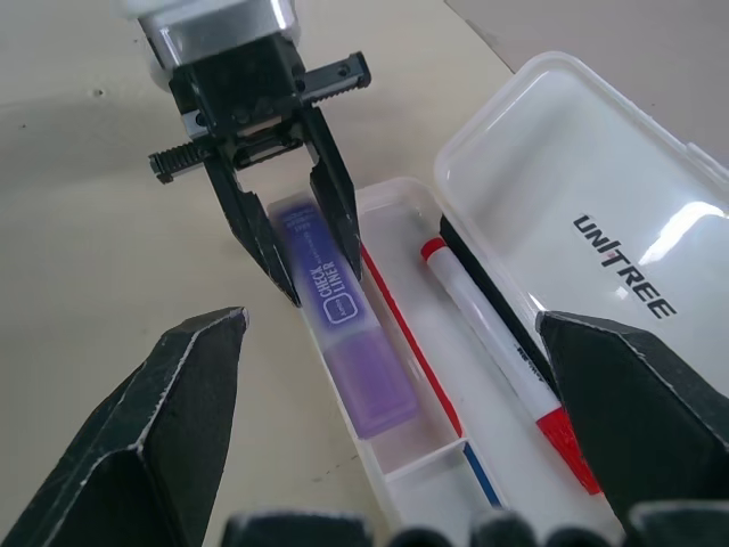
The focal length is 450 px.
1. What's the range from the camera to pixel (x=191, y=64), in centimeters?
15.7 centimetres
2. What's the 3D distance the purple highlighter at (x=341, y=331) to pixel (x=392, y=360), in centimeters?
2.3 centimetres
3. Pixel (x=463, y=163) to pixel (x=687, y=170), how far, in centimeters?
10.0 centimetres
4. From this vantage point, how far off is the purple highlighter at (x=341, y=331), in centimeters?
17.4 centimetres
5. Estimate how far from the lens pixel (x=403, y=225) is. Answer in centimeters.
24.9 centimetres
